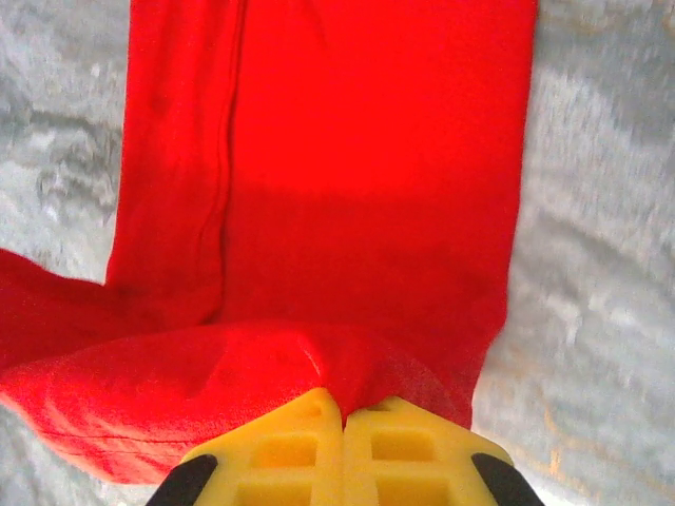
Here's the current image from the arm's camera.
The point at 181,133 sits 242mm from the camera.
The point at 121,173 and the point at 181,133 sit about 51mm from each other.
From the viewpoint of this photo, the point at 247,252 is 221mm away.
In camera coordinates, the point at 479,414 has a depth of 169mm.
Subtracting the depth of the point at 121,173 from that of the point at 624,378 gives -111mm.
